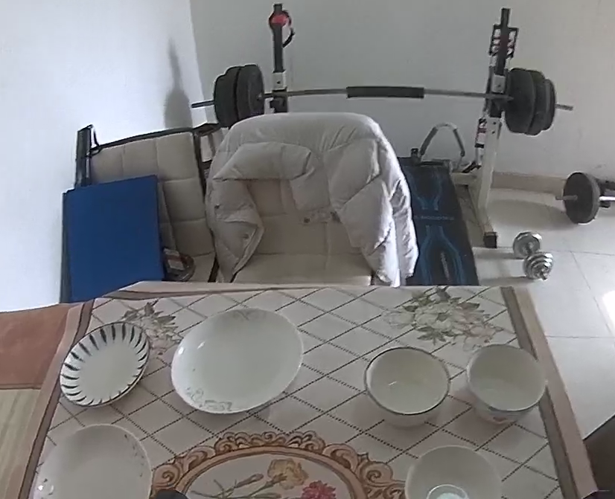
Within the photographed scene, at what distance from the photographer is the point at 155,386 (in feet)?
2.287

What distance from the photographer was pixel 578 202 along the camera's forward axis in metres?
2.173

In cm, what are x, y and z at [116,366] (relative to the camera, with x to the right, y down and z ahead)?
(-34.2, 18.6, 74.3)

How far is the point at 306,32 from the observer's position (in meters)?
2.168

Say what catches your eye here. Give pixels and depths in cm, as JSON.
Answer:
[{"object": "dark-rimmed bowl", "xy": [406, 385], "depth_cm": 61.5}, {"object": "pink-flower plate", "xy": [91, 488], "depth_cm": 54.2}, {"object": "black-striped plate", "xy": [105, 364], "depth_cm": 75.0}, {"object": "large white plate", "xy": [238, 361], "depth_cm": 71.6}, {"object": "barbell rack", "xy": [388, 96], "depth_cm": 196.5}, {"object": "white bowl", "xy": [504, 383], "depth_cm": 58.7}]

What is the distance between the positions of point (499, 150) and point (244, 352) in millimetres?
2197

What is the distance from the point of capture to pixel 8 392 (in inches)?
28.67

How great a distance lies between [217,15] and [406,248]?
164.3cm

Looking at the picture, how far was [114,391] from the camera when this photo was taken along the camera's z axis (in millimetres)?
693

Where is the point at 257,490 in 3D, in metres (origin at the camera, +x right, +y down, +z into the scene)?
(-0.073, 0.306, 0.533)

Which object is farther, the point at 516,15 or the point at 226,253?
the point at 516,15

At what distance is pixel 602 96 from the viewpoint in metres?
2.095

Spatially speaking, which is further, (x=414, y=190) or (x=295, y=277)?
(x=414, y=190)

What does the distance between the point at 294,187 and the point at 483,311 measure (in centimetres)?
71.3

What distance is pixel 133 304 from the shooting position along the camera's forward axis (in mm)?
866

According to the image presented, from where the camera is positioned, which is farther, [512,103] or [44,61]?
[512,103]

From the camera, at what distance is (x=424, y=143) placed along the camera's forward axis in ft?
7.687

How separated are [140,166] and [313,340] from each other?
36.85 inches
